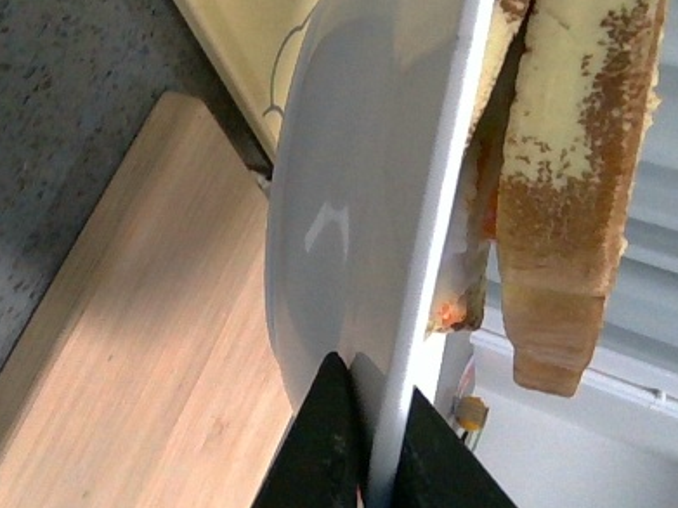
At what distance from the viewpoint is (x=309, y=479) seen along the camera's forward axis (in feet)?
0.238

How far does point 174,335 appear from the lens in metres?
0.247

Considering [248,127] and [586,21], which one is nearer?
[586,21]

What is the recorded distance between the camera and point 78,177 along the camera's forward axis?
0.197 meters

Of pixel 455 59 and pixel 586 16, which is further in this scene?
pixel 586 16

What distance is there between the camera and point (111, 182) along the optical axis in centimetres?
21.0

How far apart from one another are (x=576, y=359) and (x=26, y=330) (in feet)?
0.486

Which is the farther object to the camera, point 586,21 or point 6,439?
point 6,439

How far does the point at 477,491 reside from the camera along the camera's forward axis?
0.074 meters

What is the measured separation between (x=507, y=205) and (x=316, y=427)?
0.051 m

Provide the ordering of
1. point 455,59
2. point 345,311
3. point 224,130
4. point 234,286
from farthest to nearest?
point 234,286 → point 224,130 → point 345,311 → point 455,59

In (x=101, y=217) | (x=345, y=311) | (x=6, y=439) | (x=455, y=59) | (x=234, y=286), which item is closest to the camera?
(x=455, y=59)

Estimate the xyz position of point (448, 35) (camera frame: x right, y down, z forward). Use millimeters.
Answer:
(12, -24, 77)

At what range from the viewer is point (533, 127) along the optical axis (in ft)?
0.352

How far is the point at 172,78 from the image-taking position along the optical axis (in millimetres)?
224

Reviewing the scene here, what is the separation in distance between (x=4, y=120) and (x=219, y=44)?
0.278ft

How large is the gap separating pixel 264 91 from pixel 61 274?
0.110 metres

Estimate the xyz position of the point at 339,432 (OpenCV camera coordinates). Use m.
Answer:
(0.000, 0.021, 0.080)

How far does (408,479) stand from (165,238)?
0.544 ft

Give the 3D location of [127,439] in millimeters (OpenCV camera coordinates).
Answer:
(-75, 66, 240)

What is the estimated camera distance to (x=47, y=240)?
7.61 inches

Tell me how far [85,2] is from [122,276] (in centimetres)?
8.0

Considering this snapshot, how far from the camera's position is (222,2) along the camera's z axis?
230 millimetres
